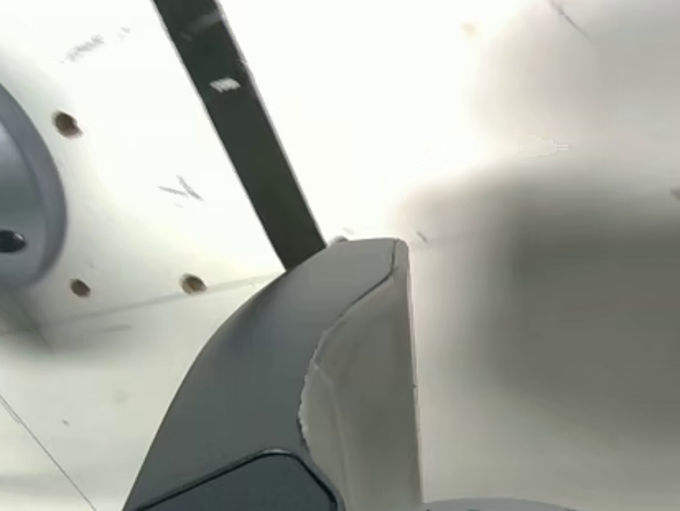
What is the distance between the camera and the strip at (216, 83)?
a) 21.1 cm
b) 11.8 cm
a
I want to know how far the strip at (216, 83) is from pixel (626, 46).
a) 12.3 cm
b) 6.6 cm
a
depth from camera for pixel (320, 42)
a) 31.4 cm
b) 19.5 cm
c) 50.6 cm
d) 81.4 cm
b
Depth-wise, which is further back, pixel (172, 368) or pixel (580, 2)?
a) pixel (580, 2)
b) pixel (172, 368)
b
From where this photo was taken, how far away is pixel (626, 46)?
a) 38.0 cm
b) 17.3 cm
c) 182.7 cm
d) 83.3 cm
b
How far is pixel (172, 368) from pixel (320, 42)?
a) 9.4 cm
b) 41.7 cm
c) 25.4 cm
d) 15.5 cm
d
